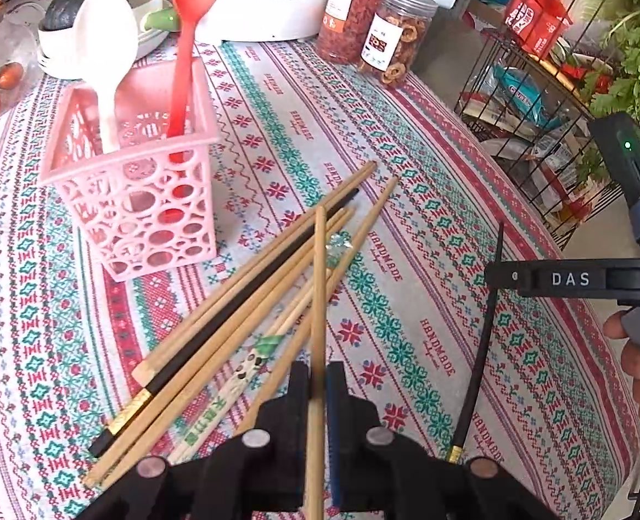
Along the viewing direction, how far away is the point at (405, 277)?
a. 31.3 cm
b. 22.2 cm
b
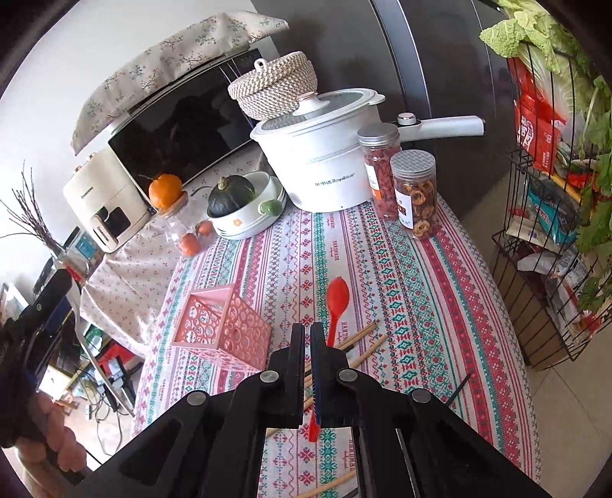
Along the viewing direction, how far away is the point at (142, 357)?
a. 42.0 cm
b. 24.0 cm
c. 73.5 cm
c
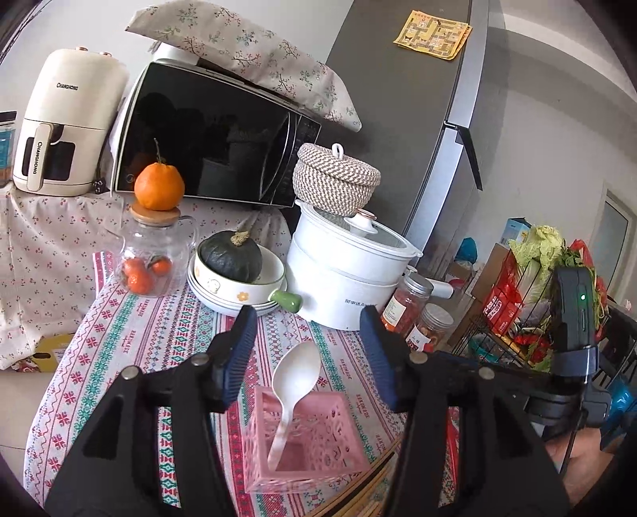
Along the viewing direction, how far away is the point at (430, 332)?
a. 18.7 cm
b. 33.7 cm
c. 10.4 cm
b
